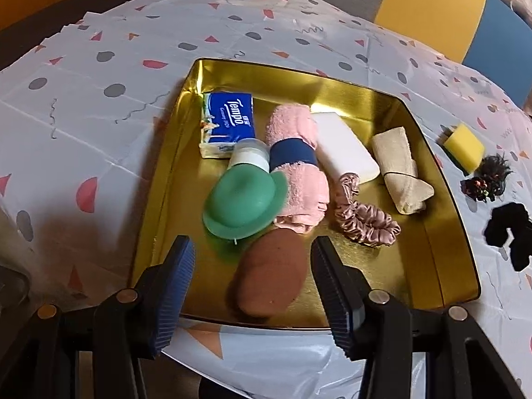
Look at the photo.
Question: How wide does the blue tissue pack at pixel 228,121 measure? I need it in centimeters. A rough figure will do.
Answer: ~5 centimeters

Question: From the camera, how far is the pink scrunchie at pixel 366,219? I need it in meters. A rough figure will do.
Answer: ~0.24 meters

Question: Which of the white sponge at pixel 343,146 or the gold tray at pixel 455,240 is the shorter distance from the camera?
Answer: The gold tray

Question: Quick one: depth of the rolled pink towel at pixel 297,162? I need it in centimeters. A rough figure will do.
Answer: ~24 centimeters

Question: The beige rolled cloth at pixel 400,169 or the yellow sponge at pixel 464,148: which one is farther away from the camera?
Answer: The yellow sponge

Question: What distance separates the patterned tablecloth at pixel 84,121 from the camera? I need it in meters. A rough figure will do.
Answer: ~0.28 meters

